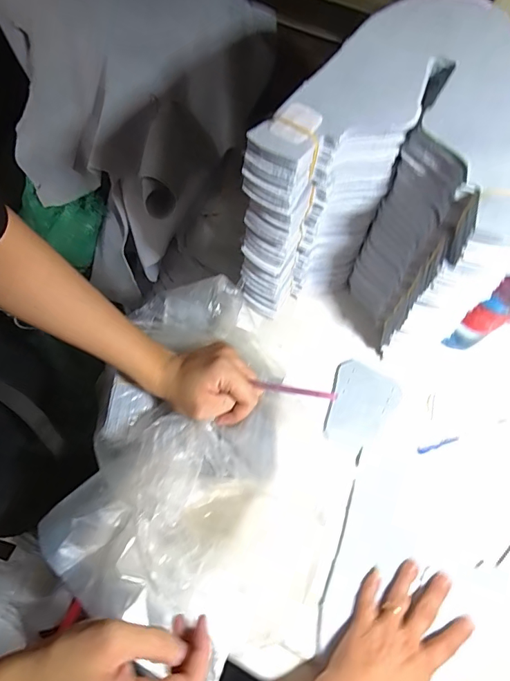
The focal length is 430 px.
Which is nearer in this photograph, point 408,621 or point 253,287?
point 408,621

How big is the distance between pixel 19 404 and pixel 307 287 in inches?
15.54

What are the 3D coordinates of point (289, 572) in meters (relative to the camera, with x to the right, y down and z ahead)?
(0.039, 0.261, 0.476)

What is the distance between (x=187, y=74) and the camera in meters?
0.783

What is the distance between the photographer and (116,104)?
0.870m

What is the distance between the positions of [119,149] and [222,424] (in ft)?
2.285

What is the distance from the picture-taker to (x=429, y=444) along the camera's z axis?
549 mm

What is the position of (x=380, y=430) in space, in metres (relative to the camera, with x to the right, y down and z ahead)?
(0.157, 0.114, 0.548)

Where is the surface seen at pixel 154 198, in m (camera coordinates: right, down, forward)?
(-0.181, -0.251, 0.773)

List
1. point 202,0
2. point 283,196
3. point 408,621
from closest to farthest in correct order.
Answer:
point 283,196, point 408,621, point 202,0

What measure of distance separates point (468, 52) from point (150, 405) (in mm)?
472

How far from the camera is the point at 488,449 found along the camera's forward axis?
55.5 centimetres

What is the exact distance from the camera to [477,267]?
0.388m

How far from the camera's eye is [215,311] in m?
0.512

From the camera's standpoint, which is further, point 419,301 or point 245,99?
point 245,99

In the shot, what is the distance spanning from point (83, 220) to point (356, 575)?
0.883 m

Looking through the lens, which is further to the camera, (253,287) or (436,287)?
(253,287)

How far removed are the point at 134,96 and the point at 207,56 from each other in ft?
0.572

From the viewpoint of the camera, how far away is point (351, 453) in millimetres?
531

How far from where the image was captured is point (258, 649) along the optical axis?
45.1 cm

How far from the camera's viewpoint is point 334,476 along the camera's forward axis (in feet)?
1.693

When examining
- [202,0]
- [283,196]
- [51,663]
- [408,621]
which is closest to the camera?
[51,663]

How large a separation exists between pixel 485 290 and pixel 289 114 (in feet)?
0.785
